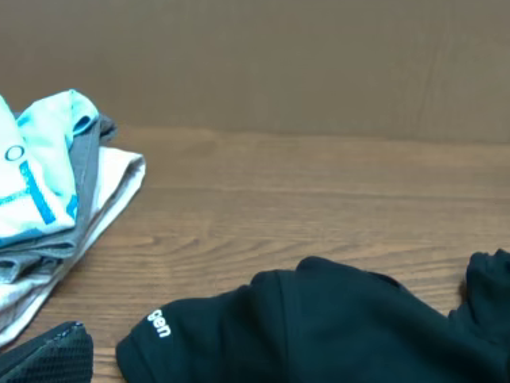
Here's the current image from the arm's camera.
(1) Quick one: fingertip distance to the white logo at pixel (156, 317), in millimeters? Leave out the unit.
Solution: 210
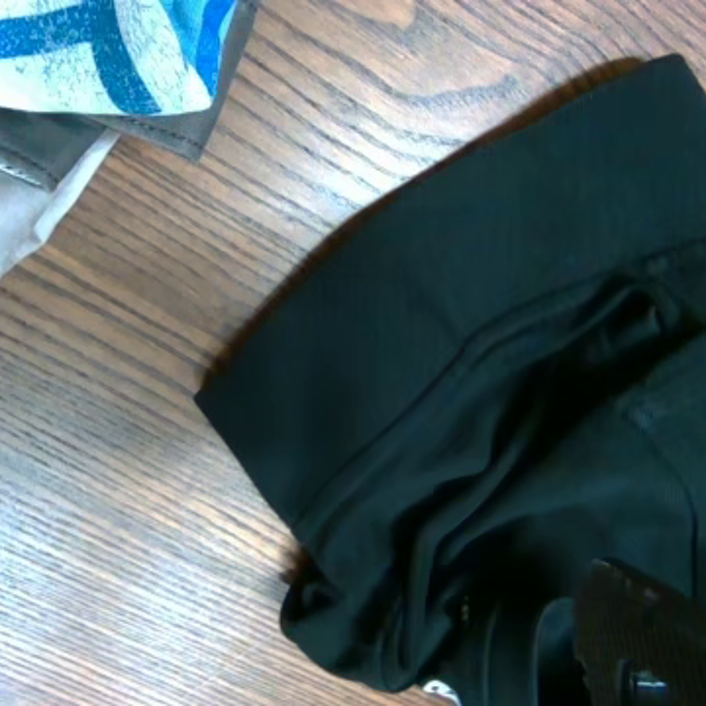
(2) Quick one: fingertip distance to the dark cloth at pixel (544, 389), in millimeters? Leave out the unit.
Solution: 150
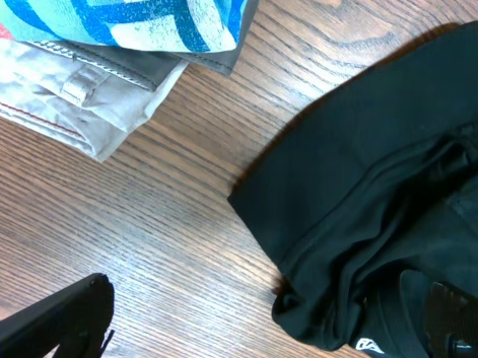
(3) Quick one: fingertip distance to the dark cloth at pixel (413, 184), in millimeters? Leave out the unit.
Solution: 152
